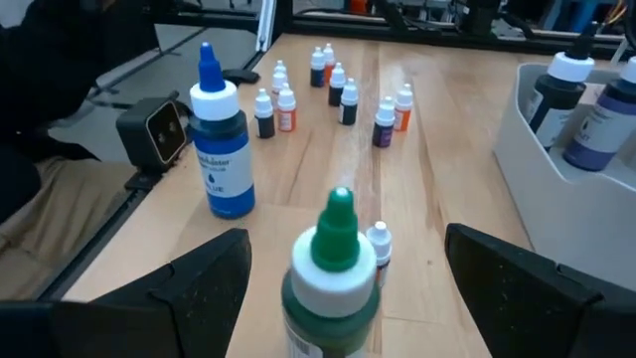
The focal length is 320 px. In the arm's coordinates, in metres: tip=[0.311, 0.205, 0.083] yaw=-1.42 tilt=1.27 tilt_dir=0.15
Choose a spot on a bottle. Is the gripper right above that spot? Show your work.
Bottle: at (217, 120)
Where the gripper would land: below the image
Offset right in the image ≈ -0.072 m
Offset up in the image ≈ 0.099 m
Image right, in the arm's axes = (cos(yaw), sin(yaw)) = (cos(-1.42), sin(-1.42)) = (0.150, -0.989)
Image up, in the arm's axes = (-sin(yaw), cos(yaw)) = (0.989, 0.150)
Move = offset right × image right + offset up × image up = -0.072 × (0.150, -0.989) + 0.099 × (0.989, 0.150) = (0.087, 0.086) m
Goal = tip + move = (0.311, 0.205) + (0.087, 0.086) = (0.398, 0.291) m
Distance to move = √(0.087² + 0.086²) = 0.122 m
Lined up (within 0.02 m)? 0.122 ≥ 0.02, so no
